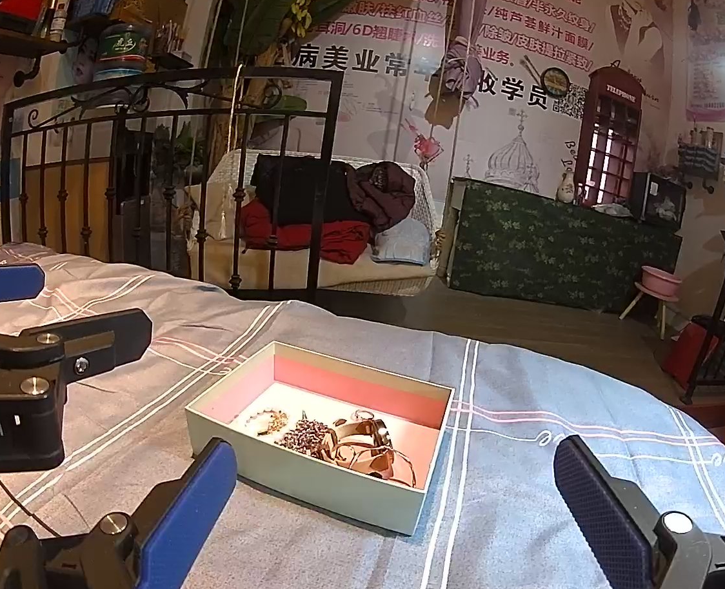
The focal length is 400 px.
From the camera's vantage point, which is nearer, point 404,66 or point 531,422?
point 531,422

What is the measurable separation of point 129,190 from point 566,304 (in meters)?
2.775

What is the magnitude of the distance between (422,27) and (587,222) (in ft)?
6.119

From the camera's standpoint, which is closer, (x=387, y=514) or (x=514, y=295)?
(x=387, y=514)

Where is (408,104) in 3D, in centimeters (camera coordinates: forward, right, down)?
(262.8, 31.0, -137.6)

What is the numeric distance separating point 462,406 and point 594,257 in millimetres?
2621

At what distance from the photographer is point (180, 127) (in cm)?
230.0

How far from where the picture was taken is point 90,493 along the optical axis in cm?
22.6

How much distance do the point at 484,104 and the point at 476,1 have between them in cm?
82.9

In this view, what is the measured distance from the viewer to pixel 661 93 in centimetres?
245.3

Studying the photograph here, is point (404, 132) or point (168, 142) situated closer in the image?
point (168, 142)

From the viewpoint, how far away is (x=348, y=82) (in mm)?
2574

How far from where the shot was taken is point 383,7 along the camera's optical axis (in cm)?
237.1

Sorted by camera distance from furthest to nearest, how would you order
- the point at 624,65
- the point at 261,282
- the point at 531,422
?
the point at 624,65
the point at 261,282
the point at 531,422

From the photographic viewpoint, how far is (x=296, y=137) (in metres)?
2.691

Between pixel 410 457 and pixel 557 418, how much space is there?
18.9 centimetres

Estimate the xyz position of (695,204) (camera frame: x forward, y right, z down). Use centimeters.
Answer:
(232.5, 267.3, -80.6)

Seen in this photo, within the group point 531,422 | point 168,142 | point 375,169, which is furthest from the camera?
point 168,142

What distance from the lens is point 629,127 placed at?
2.541 m

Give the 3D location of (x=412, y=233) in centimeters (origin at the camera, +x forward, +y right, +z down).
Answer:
(178.6, 22.5, -27.7)

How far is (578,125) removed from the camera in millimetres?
2631

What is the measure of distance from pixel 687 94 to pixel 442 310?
2993 mm

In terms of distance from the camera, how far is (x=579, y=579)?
0.196 metres
